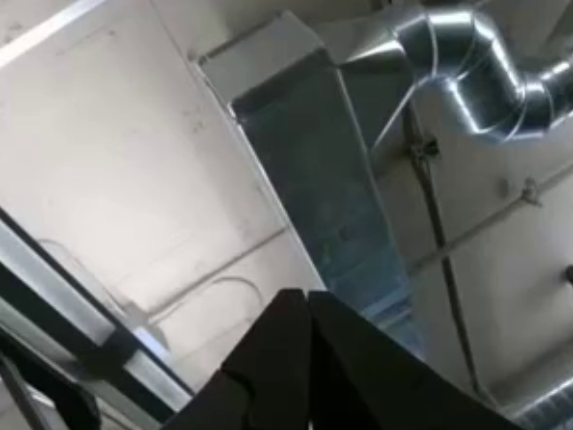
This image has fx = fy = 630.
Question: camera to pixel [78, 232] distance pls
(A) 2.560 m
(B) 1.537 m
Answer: A

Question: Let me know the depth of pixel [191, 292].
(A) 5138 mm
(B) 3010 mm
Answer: B

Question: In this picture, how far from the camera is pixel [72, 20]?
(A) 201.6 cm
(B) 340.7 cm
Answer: A

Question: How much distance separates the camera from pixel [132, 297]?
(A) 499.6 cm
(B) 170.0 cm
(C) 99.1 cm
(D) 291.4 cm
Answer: D

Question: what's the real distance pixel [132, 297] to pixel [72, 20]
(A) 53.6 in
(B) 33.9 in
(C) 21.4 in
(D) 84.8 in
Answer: A

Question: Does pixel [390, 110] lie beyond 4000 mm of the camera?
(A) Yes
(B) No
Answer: B

